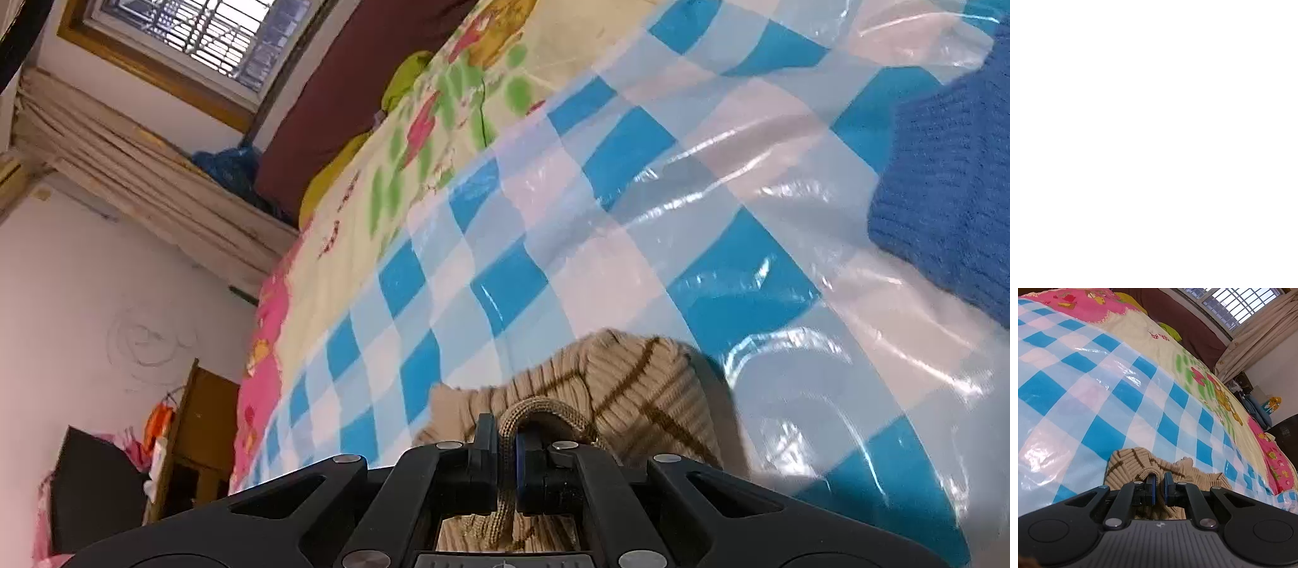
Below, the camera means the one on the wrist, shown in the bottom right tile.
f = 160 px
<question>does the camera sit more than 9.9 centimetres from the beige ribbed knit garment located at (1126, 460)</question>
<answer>yes</answer>
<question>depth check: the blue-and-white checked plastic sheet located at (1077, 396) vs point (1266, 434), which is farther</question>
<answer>point (1266, 434)</answer>
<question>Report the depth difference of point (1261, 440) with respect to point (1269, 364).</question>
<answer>roughly -78.1 centimetres</answer>
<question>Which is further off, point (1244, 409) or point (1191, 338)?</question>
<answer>point (1191, 338)</answer>
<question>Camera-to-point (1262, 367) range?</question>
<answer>roughly 180.9 centimetres</answer>
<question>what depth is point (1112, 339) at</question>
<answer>roughly 33.3 centimetres</answer>
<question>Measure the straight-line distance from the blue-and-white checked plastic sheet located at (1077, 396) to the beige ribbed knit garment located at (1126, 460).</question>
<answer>roughly 11.4 centimetres</answer>
